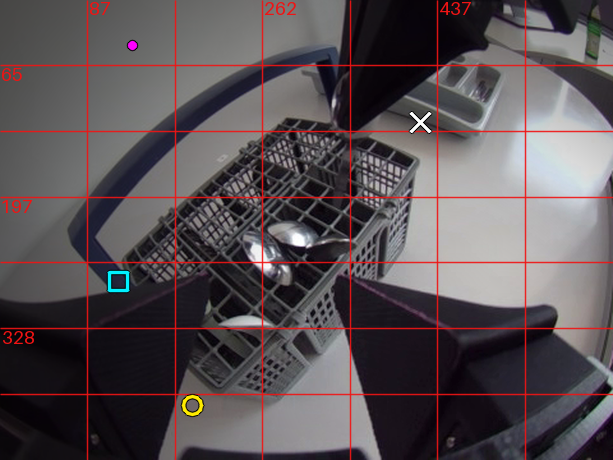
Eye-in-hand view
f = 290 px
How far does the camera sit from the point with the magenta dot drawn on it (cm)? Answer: 45.9 cm.
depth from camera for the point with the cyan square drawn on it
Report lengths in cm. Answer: 12.8 cm.
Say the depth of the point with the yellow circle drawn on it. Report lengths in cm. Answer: 23.4 cm.
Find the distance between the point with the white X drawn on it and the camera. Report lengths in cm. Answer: 43.5 cm.
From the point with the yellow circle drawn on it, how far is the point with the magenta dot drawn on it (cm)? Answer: 68.4 cm.
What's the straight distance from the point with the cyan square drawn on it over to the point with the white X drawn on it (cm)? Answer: 47.2 cm.
